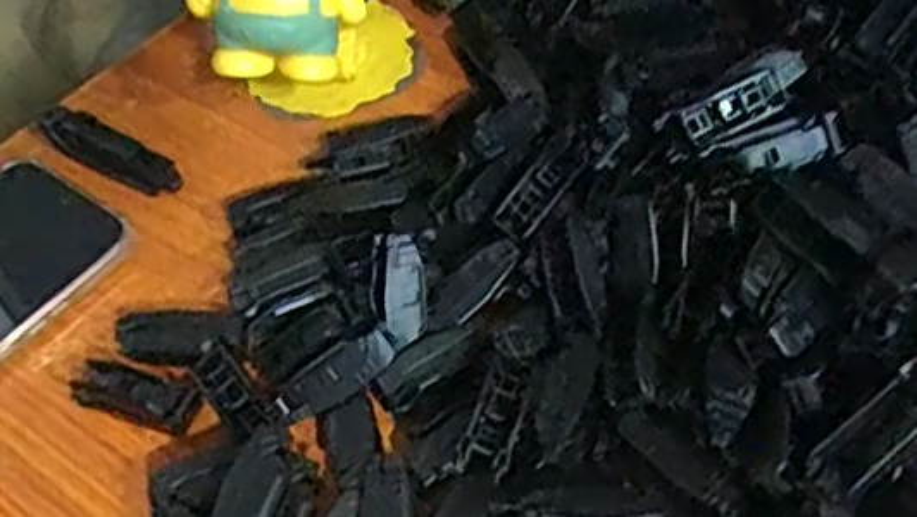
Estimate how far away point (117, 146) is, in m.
0.434
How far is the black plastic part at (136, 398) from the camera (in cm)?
36.4
